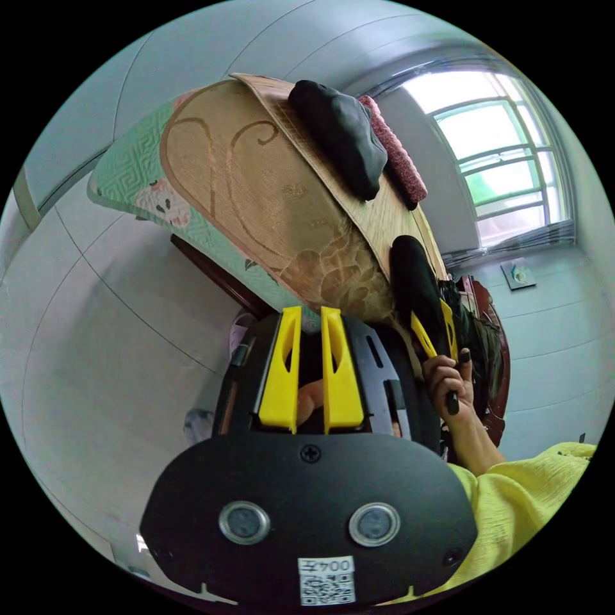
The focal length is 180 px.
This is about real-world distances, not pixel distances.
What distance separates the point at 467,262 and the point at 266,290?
3548 mm

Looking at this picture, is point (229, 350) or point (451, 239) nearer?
point (229, 350)

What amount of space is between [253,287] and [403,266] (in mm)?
366

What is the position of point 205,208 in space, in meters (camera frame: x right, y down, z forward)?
(-0.188, -0.192, 0.264)

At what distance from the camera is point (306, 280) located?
371 mm

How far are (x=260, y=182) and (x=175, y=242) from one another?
1.764 ft

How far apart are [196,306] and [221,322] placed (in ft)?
0.420

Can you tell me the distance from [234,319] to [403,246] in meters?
0.716

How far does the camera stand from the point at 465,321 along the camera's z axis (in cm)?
98.1

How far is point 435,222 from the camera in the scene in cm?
216.5

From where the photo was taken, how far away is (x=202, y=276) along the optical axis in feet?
2.330

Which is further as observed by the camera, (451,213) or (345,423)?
(451,213)

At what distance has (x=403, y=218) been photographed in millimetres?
668

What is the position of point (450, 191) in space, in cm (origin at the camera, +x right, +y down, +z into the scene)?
(199.9, -171.6, 170.6)

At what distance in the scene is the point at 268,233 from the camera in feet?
0.993

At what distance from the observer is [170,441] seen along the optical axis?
0.475 meters

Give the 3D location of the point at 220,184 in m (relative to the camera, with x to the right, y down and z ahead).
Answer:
(-0.153, -0.221, 0.241)

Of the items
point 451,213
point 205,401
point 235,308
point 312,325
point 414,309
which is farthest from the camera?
point 451,213

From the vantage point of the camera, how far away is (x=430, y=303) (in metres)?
0.341

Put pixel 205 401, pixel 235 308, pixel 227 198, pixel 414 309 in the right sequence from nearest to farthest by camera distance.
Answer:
pixel 227 198, pixel 414 309, pixel 205 401, pixel 235 308

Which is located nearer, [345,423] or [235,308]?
[345,423]

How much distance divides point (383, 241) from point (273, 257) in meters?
0.269

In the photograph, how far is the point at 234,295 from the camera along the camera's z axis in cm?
71.1
